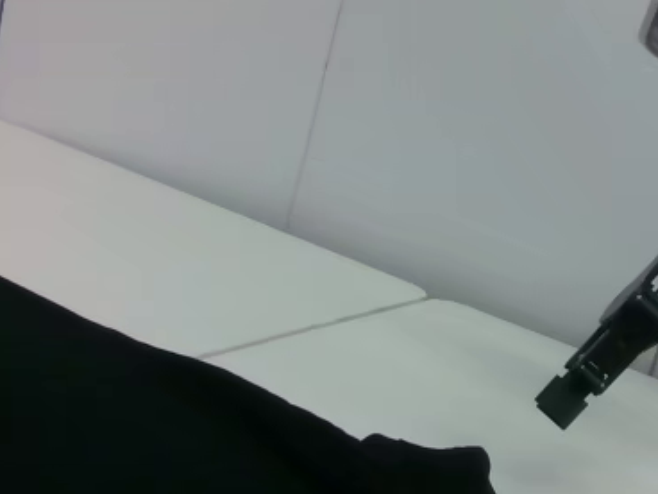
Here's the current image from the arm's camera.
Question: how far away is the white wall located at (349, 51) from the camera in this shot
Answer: 104.5 centimeters

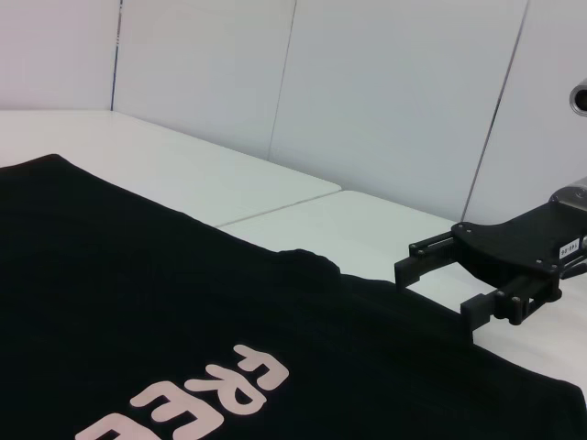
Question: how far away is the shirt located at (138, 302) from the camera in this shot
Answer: 45.5 centimeters

